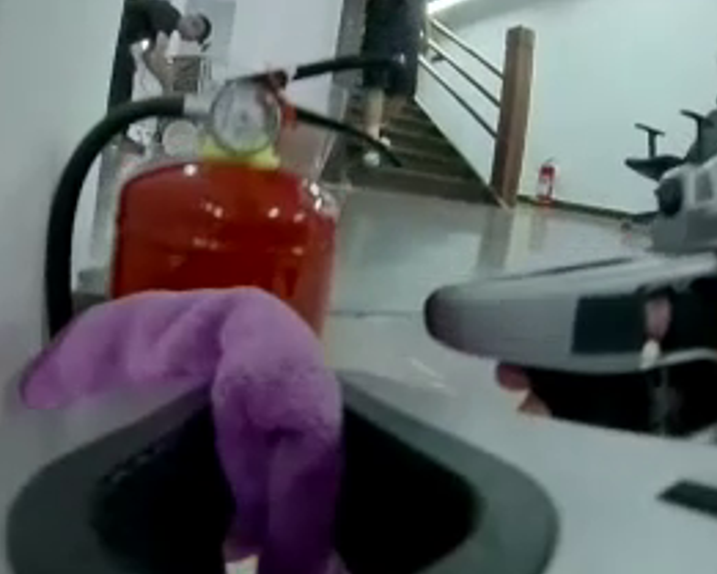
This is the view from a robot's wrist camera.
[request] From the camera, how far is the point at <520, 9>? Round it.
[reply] Roughly 136in.
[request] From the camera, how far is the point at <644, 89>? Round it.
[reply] Roughly 111in.
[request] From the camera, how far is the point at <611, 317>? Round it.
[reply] Roughly 5in.
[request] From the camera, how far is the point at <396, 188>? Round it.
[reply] Roughly 95in.
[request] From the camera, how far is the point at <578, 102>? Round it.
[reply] Roughly 130in.
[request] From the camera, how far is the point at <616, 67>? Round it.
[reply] Roughly 116in.
